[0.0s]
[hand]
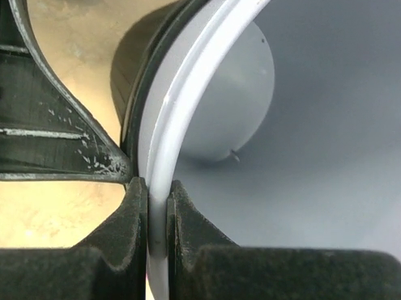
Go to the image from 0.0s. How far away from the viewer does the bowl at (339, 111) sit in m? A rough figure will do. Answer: 0.22
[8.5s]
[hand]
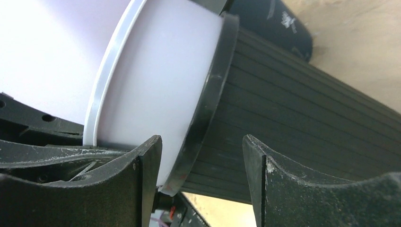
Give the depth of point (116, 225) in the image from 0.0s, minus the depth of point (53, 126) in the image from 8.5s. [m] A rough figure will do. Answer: -0.07
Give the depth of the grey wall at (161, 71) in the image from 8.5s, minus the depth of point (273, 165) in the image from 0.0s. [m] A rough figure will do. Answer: -0.09
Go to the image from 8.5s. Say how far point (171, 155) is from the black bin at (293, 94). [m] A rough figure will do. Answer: 0.13
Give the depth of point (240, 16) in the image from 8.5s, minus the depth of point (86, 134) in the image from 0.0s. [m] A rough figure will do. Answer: 0.17
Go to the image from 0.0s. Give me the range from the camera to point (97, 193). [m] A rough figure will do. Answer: 0.47
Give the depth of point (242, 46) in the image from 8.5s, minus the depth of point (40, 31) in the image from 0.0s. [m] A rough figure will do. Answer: -0.26
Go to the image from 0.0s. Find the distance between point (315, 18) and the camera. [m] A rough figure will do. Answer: 0.19
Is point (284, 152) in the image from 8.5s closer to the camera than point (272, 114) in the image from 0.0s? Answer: Yes.
